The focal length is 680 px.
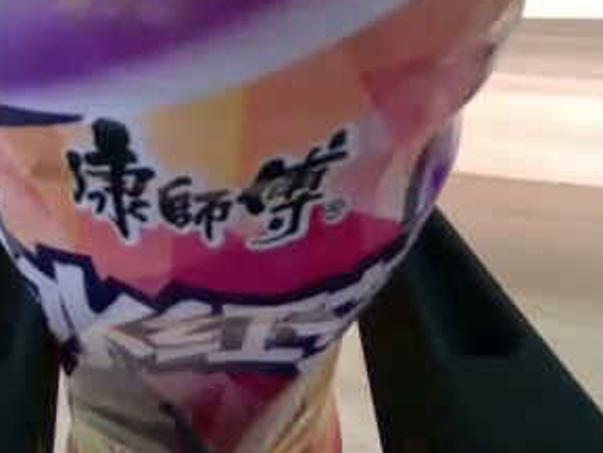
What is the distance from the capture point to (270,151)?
0.200ft

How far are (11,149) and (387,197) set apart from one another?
3.8cm

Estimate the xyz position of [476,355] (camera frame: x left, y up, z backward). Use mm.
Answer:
(-21, -16, -92)

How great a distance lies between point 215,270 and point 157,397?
0.087 feet

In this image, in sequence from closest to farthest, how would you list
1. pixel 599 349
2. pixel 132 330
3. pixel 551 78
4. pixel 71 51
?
pixel 71 51 → pixel 132 330 → pixel 599 349 → pixel 551 78

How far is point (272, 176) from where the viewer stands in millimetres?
63

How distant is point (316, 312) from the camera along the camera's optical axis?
3.20 inches

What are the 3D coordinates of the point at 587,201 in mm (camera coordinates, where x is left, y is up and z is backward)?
(-188, 18, -508)

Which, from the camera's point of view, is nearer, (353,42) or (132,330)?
(353,42)

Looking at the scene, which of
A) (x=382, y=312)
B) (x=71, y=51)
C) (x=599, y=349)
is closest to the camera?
(x=71, y=51)

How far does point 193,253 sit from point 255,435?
4.0 cm

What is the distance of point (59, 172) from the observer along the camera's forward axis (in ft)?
0.202

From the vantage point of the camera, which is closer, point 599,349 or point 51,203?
point 51,203

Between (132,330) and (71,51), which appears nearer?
(71,51)

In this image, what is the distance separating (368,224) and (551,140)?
0.468m

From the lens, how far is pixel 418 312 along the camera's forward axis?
0.306ft

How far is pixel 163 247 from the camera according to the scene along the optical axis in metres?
0.067

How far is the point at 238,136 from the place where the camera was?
2.32 inches

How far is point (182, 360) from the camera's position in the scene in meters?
0.082

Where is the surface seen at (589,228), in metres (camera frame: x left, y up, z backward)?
(-0.179, 0.000, -0.483)

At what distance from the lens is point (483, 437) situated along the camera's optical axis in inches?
3.04

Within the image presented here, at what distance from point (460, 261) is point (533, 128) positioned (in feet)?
1.423
